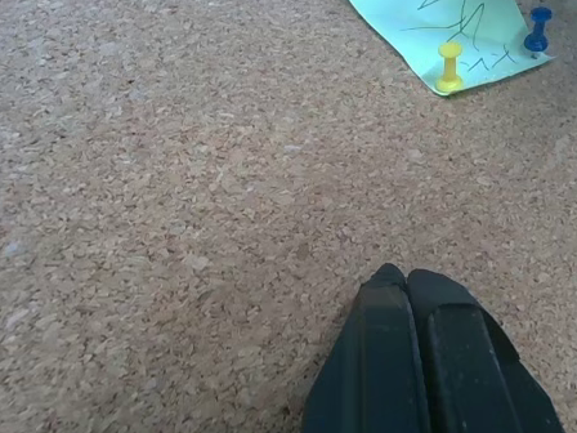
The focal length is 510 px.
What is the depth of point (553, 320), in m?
0.111
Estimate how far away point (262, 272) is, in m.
0.105
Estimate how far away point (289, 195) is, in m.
0.117
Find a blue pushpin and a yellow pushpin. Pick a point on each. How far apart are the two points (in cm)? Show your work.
Blue pushpin: at (536, 41), depth ≈ 16.6 cm
Yellow pushpin: at (450, 83), depth ≈ 15.0 cm
Difference in the image plane ≈ 3.7 cm
Depth difference = 16.6 − 15.0 = 1.6 cm
Straight-line distance = √(difference in the image plane² + depth difference²) = √(3.7² + 1.6²) = 4.0 cm
